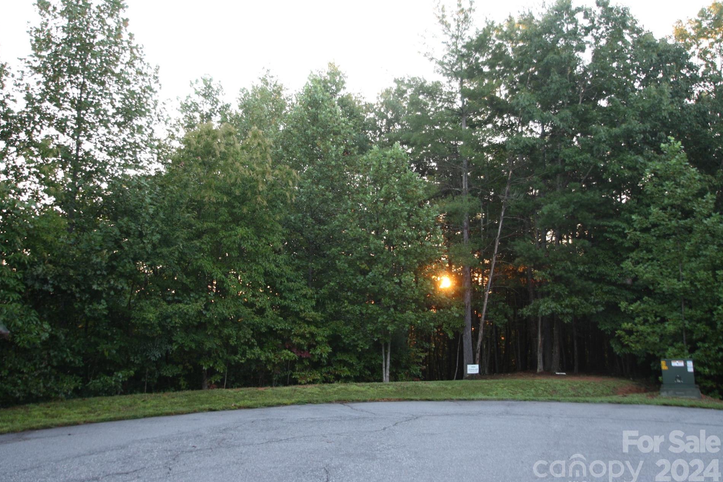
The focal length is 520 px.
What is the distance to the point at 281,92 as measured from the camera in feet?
94.4

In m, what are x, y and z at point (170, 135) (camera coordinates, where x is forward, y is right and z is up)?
(18.78, -6.92, 3.84)

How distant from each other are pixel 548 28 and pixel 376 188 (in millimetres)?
10758

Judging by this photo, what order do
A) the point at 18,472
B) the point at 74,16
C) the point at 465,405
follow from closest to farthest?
the point at 18,472
the point at 465,405
the point at 74,16

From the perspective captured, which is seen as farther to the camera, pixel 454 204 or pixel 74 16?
pixel 454 204

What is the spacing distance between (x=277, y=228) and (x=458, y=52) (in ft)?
36.6

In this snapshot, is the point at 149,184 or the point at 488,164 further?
the point at 488,164

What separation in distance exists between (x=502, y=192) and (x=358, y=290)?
10.1 m

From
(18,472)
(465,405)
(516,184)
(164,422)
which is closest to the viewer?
(18,472)

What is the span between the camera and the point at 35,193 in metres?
12.1

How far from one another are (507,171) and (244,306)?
14246mm

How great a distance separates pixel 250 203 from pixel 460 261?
27.7ft

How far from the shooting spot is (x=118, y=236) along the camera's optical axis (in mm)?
12799

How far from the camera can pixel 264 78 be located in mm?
28645

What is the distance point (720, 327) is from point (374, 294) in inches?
424

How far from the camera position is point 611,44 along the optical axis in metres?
21.8

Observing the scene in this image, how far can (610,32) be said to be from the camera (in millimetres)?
22522

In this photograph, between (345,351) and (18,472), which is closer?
(18,472)

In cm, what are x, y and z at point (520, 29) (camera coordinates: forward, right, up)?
(2374, 725, 965)

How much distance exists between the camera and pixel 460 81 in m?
22.0

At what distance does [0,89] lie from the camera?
1245 cm

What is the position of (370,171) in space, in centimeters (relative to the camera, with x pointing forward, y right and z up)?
(1895, 33, 253)

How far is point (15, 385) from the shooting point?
1118 centimetres
